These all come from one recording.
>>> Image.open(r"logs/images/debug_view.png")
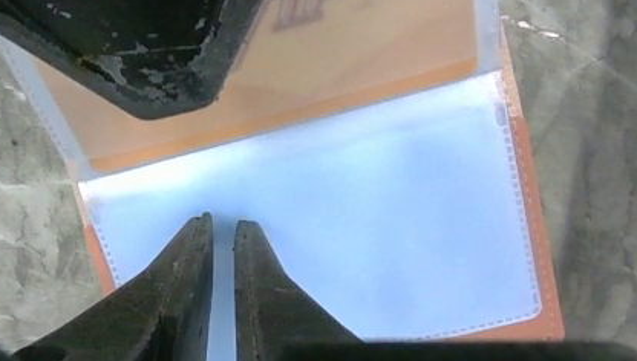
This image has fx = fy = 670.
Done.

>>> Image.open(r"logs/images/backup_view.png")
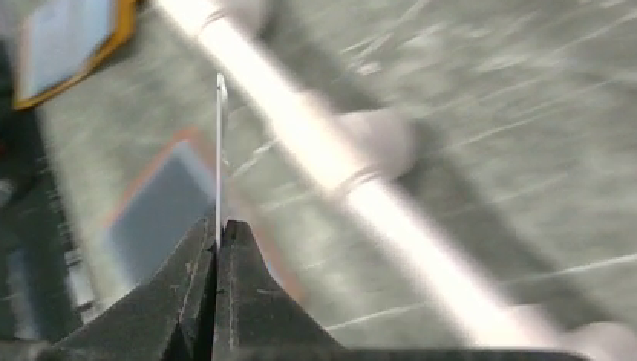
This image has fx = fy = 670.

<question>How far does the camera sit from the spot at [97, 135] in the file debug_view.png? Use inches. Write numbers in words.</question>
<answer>Six inches.</answer>
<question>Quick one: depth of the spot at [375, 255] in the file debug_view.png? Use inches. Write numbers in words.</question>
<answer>Six inches.</answer>
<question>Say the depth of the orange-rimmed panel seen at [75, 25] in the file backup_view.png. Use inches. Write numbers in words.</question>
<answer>Twenty-two inches.</answer>
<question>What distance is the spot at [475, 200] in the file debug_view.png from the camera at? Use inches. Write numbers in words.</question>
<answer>Six inches.</answer>
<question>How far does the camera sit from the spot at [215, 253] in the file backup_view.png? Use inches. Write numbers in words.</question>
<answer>Five inches.</answer>
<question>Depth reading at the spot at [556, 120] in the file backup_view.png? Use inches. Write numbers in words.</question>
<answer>Thirteen inches.</answer>
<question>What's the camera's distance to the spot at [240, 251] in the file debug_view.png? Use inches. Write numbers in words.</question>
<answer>Five inches.</answer>
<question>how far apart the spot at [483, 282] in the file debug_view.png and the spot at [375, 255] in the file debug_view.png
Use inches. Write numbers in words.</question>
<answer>One inch.</answer>
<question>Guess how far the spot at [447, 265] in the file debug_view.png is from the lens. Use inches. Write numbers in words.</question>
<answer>Six inches.</answer>
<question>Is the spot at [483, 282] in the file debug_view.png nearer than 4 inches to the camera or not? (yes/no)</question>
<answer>No.</answer>
